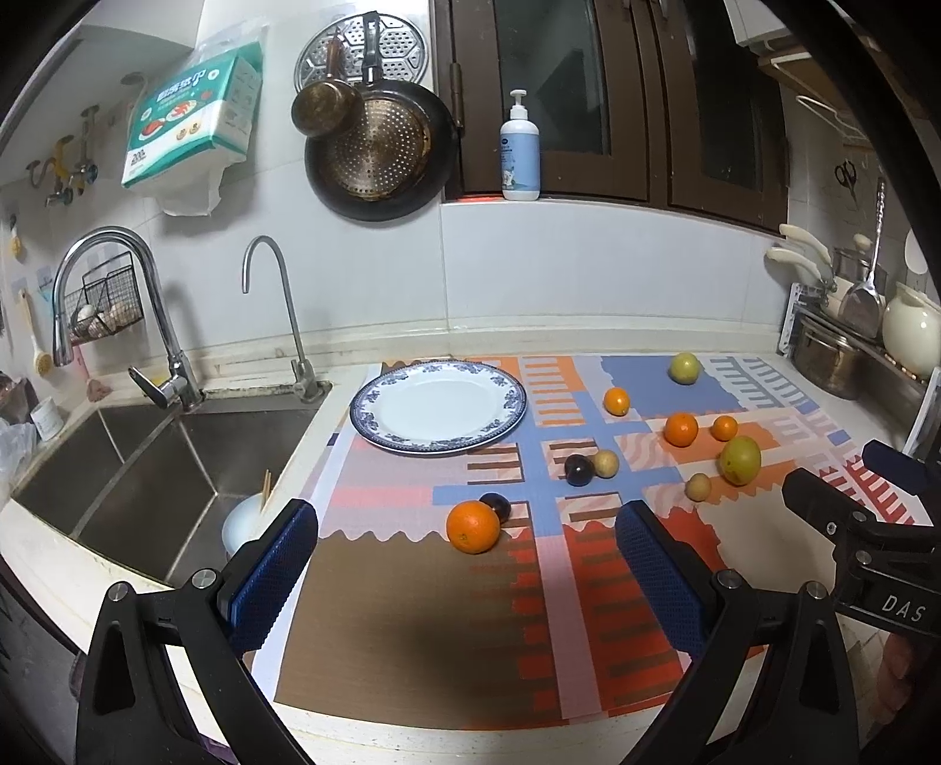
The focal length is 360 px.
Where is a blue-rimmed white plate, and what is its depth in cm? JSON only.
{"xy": [439, 406], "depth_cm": 45.2}
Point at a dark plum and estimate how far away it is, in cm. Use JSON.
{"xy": [496, 506], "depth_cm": 28.2}
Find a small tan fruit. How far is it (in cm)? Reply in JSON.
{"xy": [698, 487], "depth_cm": 27.7}
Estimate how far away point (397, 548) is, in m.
0.271
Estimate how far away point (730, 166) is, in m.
0.459
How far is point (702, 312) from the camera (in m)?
0.556
